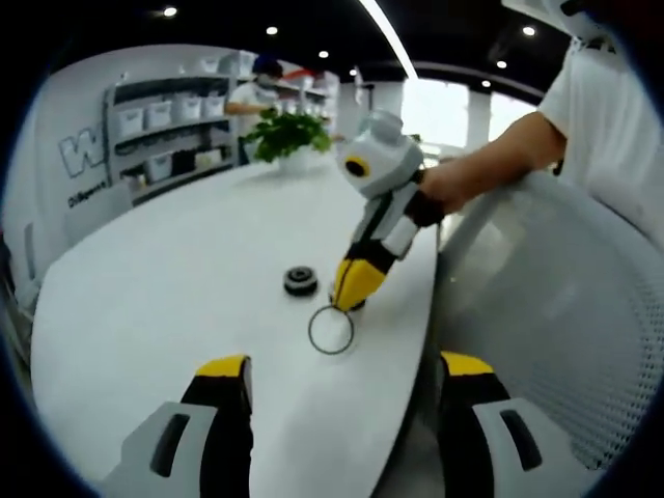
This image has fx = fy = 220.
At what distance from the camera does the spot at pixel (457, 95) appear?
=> The distance between the lens and the spot at pixel (457, 95) is 3.470 m.
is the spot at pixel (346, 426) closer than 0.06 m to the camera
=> no
